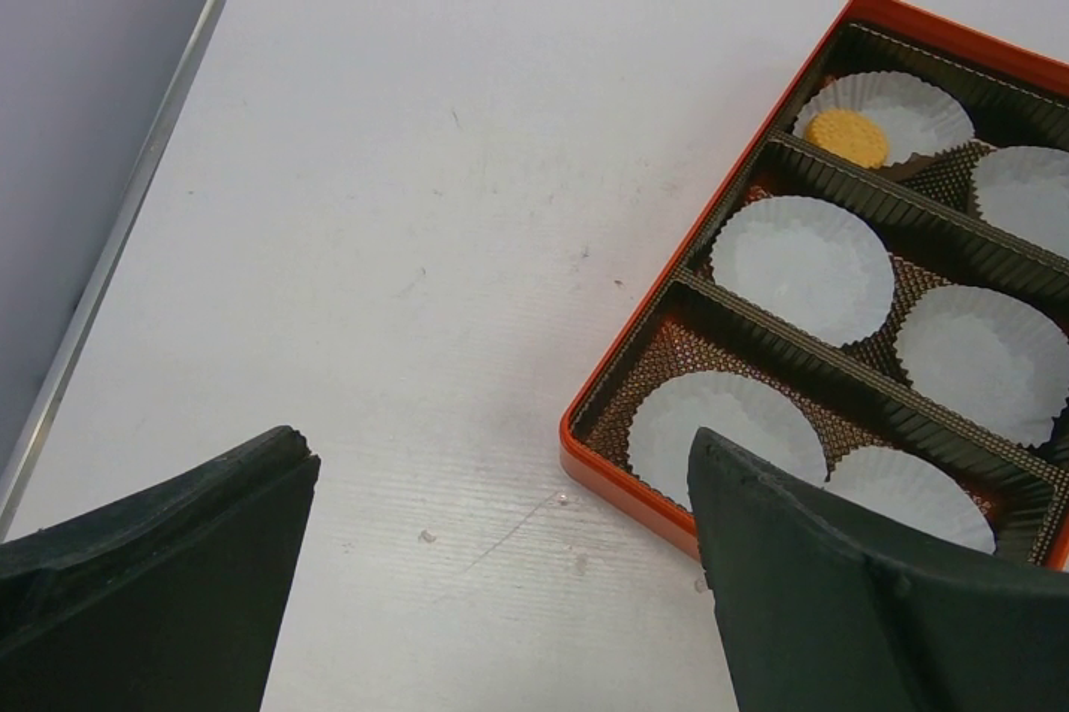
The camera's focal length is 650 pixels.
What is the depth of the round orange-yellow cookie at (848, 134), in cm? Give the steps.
Physical size ≈ 4.6 cm
Opposite edges: (814, 118), (887, 153)
Size in the image = √((887 − 814)² + (153 − 118)²) = 81 px
Distance = focal length × physical size ÷ size in the image = 650 × 4.6 ÷ 81 = 36.9 cm
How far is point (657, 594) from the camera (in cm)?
31.1
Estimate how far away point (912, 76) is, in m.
0.379
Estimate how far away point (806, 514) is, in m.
0.091
